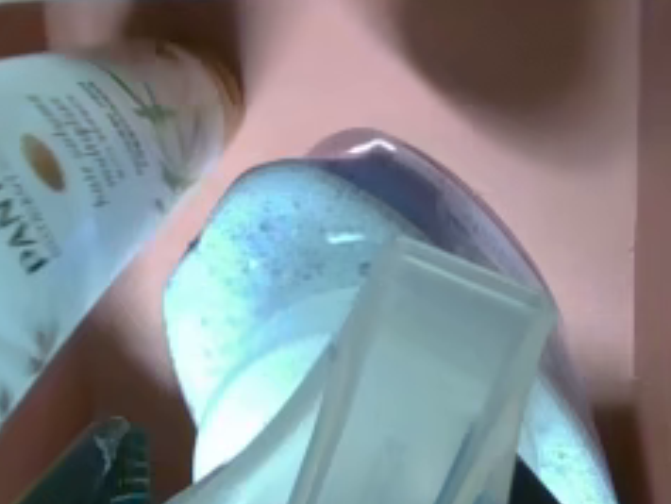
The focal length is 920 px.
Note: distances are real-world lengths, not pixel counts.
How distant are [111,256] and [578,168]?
0.16 metres

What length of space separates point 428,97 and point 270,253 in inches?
6.67

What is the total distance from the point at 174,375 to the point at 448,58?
14.8 cm

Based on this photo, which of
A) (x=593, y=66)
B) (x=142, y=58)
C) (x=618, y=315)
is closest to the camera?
(x=142, y=58)

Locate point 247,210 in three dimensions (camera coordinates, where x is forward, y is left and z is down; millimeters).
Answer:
(134, 13, -6)

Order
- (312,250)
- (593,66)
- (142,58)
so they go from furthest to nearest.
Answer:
1. (593,66)
2. (142,58)
3. (312,250)

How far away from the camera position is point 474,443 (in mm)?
79

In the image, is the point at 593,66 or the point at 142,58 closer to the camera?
the point at 142,58

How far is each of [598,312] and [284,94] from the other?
122 millimetres

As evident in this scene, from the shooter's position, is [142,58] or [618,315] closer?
[142,58]

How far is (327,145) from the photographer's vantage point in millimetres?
296

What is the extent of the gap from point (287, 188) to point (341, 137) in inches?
6.43

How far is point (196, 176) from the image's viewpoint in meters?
0.26

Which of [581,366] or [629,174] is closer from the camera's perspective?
[629,174]

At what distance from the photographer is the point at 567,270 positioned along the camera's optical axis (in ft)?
0.98

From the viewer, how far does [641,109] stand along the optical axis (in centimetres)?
27.6

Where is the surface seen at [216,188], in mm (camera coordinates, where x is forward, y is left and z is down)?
(306, 40, -22)

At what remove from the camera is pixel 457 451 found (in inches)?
3.11

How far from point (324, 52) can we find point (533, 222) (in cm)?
8.5

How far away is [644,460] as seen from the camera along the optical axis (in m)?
0.29

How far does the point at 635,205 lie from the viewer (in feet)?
0.95

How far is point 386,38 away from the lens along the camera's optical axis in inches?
11.13

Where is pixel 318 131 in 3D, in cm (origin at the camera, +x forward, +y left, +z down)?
(29.6, 0.6, -3.9)
